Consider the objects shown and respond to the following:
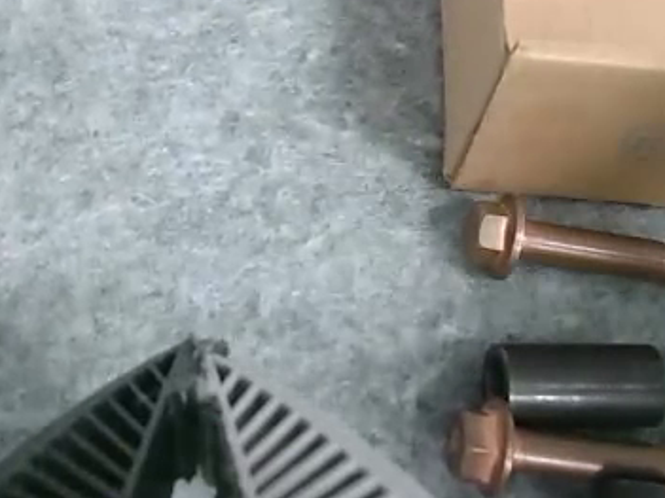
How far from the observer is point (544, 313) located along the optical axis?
20.6 centimetres

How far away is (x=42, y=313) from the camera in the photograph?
0.625ft

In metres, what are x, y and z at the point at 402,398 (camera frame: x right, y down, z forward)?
(0.015, 0.033, 0.192)

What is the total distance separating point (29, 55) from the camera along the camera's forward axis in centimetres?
22.5

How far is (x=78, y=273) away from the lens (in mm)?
196

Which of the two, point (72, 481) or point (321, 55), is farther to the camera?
point (321, 55)

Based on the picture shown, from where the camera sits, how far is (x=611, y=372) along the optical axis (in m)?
0.186

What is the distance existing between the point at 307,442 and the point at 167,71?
147mm

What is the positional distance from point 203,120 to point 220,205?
26 millimetres

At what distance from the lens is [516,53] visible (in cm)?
17.4

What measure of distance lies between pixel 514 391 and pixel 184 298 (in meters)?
0.075

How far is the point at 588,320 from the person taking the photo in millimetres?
206

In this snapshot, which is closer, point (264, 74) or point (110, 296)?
point (110, 296)

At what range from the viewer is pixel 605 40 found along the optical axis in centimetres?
24.5

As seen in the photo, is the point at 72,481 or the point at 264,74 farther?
the point at 264,74

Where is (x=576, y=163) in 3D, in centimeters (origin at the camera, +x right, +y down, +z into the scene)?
(5.5, -2.0, 20.5)

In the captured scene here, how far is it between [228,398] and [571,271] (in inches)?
4.71

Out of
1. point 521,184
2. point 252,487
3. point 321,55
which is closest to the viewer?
point 252,487

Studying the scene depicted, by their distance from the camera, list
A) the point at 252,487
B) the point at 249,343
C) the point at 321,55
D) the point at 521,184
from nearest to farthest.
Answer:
the point at 252,487 → the point at 249,343 → the point at 521,184 → the point at 321,55

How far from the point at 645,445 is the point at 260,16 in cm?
14.6

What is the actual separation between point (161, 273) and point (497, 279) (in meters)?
0.079

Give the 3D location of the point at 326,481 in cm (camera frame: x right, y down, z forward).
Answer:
(-0.1, 2.7, 9.9)

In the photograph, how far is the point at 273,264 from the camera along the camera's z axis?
204 mm
